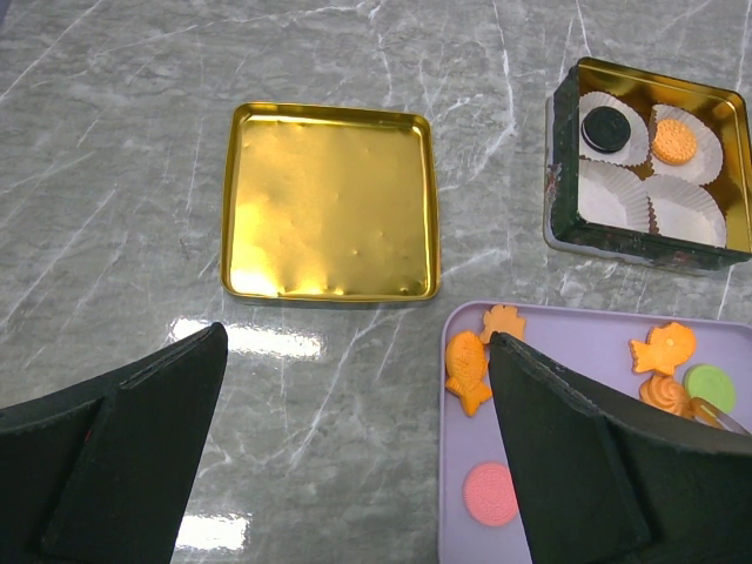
If the arm carries something sideways from the orange cookie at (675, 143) to the pink disc, which direction does it move across the picture, left or right?
a. left b. right

a

If the pink disc is struck on the side facing toward the orange cookie, which way does it get knocked from the camera's view, right or left?
a. left b. right

a

